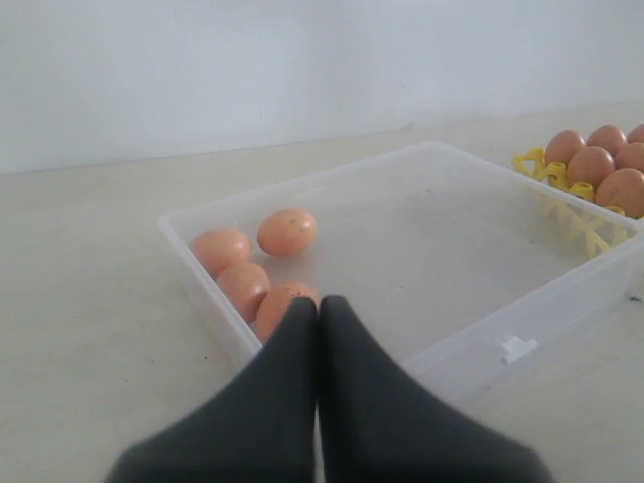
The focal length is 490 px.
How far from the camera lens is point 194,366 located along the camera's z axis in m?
0.30

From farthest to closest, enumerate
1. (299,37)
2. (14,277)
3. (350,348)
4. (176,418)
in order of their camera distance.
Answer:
(299,37)
(14,277)
(176,418)
(350,348)

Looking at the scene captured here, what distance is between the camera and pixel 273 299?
31.3cm

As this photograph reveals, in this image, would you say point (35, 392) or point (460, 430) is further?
point (35, 392)

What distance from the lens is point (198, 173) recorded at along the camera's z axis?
536mm

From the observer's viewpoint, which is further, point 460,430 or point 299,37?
point 299,37

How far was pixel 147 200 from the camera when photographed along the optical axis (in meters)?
0.48

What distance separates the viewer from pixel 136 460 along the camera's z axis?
0.05 m

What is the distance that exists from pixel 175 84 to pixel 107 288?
0.841 ft

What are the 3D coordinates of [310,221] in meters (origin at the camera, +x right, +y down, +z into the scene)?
(-0.008, 0.002, 0.391)

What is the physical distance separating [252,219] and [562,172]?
0.32 metres

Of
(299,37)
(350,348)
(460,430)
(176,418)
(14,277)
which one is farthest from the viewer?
(299,37)

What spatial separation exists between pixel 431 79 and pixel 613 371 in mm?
434

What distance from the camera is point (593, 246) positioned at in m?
0.39

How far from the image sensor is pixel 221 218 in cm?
37.9

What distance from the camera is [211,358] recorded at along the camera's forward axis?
30.7 cm

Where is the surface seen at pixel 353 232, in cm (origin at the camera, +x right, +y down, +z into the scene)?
(3.0, 1.2, 43.9)

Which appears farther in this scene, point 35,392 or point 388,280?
point 388,280

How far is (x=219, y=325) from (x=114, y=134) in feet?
1.09

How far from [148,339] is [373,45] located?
0.43 m

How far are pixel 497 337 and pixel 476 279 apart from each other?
0.372 ft

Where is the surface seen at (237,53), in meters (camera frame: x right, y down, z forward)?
(-0.089, -0.179, 0.538)

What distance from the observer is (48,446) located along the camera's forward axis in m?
0.26
